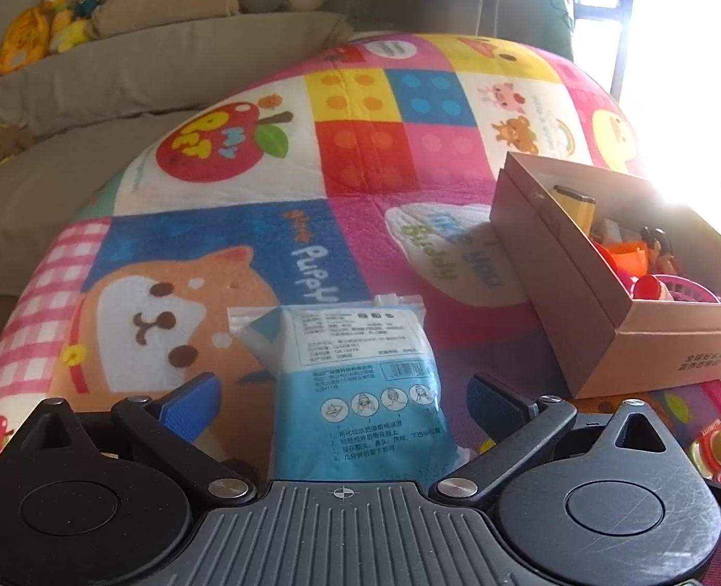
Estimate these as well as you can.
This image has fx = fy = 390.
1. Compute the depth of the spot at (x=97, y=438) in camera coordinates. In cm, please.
Approx. 7.9 centimetres.
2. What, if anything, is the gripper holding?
The gripper doesn't appear to be holding anything; its jaws are open.
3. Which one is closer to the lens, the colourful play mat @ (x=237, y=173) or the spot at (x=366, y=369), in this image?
The spot at (x=366, y=369).
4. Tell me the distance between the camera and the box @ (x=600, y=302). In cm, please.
Approx. 16.7 centimetres.
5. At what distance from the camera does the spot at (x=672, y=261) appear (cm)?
Approx. 24.9 centimetres.
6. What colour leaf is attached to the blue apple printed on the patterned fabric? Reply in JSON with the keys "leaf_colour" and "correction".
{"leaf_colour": "green", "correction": "The printed apple is red, not blue."}
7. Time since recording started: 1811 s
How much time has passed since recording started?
1811 s
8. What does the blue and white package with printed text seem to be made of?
Soft plastic
